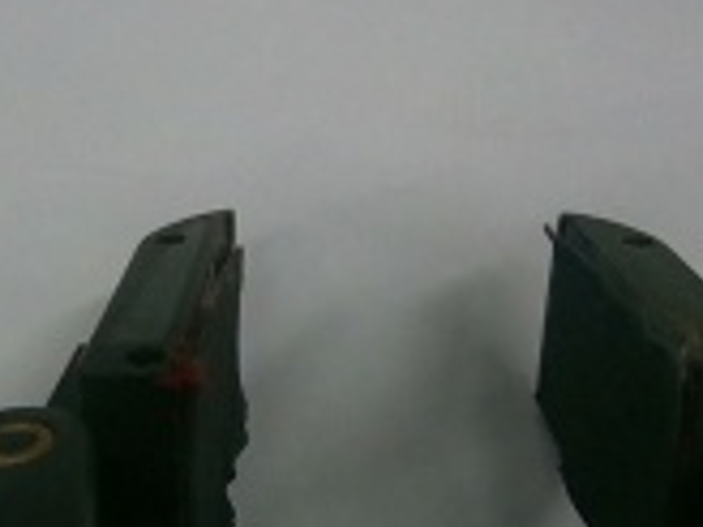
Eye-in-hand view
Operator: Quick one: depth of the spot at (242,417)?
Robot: around 11.0cm
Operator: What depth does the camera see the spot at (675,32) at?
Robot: around 15.2cm
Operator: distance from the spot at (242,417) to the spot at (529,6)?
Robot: around 8.6cm
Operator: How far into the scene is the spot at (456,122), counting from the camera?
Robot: around 14.2cm
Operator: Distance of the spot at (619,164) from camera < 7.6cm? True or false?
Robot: false
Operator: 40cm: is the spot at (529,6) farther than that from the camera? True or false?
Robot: false
